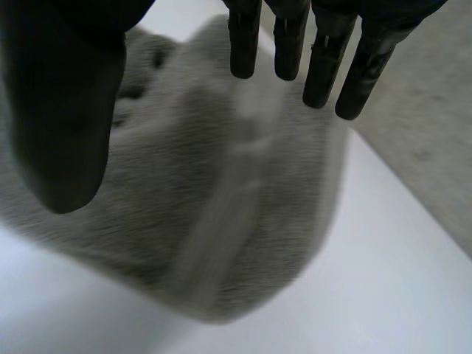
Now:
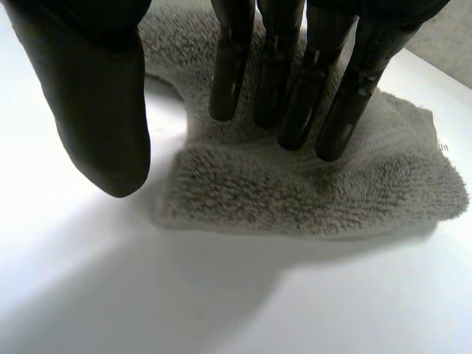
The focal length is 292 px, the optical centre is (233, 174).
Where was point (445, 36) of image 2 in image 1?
[429, 176]
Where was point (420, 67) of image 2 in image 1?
[402, 198]
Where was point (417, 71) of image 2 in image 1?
[398, 201]
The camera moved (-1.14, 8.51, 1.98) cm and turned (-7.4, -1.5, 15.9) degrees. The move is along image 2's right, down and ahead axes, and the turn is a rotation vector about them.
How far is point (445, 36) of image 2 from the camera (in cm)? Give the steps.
Match in image 1: (429, 176)
Lens distortion: small
With the camera's turn undone = (429, 176) rotated by (7.4, 1.5, -15.9) degrees = (432, 81)
Shift in y = 81 - 36 = 45 px
Pixels from centre = 81 - 174 = -93 px
Depth = (focal length * move down - pixels from centre * move ahead) / shift = (292 * 8.51 - (-93) * 1.98) / 45 = (2484.92 - (-184.14)) / 45 = 2669.06 / 45 = 59.3 cm
